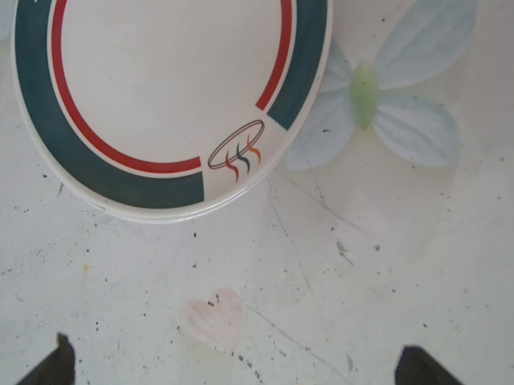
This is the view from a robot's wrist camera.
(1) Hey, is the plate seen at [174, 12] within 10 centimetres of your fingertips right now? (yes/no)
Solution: no
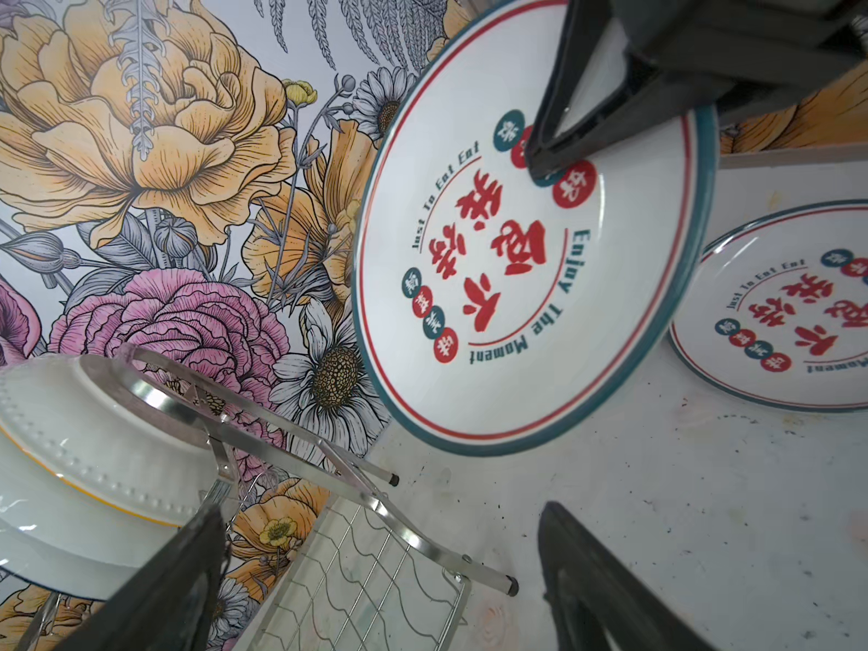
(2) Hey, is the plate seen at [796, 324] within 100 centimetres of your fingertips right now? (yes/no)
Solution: yes
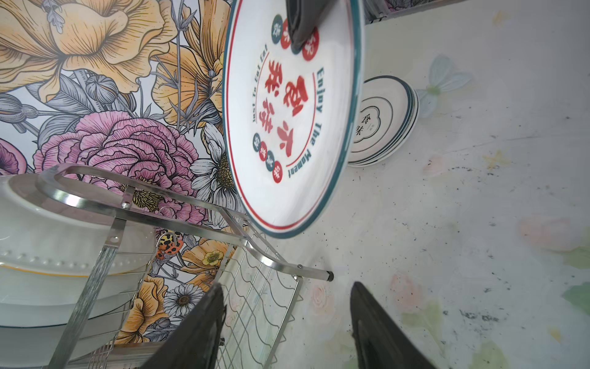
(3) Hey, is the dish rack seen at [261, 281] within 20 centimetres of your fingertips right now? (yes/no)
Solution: no
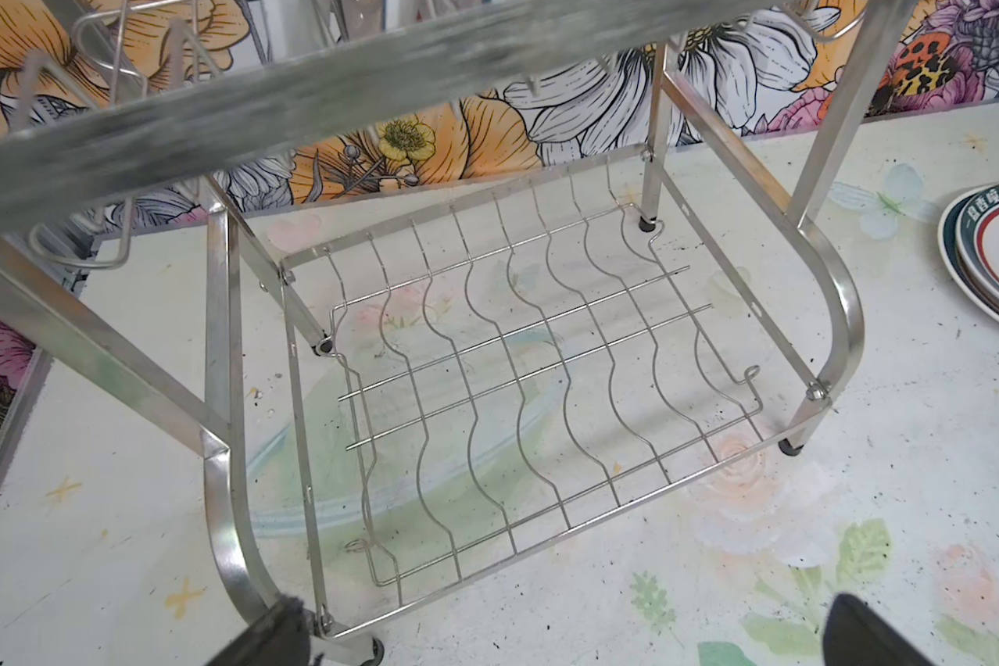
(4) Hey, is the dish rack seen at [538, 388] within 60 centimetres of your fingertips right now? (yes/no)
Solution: yes
